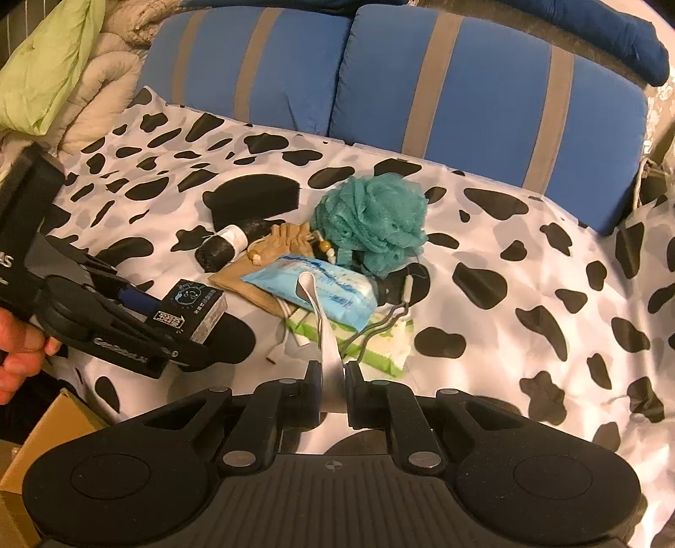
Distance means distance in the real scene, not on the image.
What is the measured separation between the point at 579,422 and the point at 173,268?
475mm

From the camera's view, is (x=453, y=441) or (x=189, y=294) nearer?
(x=453, y=441)

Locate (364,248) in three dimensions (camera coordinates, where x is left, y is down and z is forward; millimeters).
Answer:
(-34, -47, 327)

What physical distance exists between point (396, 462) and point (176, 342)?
0.192 metres

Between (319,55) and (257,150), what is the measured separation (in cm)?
24.1

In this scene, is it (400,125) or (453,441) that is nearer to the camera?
(453,441)

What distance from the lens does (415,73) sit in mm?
440

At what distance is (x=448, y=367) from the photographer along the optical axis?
0.863ft

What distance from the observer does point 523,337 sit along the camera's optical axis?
0.286m

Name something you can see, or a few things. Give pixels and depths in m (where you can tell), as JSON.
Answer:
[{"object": "blue striped cushions", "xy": [464, 80], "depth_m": 0.407}, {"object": "flat grey strap", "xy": [322, 329]}, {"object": "blue wipes pack", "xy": [322, 290]}, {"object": "cow-print cover", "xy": [506, 304], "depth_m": 0.316}, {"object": "cardboard box", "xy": [46, 434]}]

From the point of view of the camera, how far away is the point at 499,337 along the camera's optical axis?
0.939 ft

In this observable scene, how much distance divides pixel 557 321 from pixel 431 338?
0.169 metres

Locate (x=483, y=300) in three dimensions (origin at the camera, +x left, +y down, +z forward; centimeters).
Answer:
(-16.7, 0.8, 32.3)

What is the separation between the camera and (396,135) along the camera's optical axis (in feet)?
1.686

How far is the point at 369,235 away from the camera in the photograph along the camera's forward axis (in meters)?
0.314

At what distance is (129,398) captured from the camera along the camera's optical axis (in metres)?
0.250

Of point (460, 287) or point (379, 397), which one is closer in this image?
point (379, 397)

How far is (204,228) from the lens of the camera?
0.406 metres
